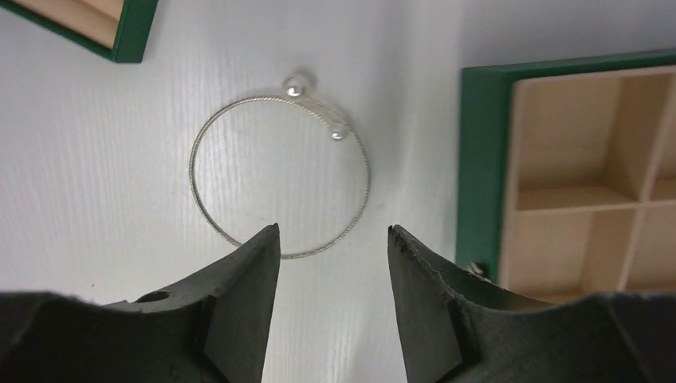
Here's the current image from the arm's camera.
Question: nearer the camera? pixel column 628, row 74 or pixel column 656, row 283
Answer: pixel column 628, row 74

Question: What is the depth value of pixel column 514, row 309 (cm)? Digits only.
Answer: 6.2

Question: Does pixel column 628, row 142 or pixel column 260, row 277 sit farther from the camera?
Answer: pixel column 628, row 142

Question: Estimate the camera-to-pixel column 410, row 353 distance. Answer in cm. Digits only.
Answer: 10.5

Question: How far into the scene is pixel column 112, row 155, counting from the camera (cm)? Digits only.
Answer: 21.2

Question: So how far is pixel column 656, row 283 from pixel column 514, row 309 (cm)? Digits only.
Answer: 25.6

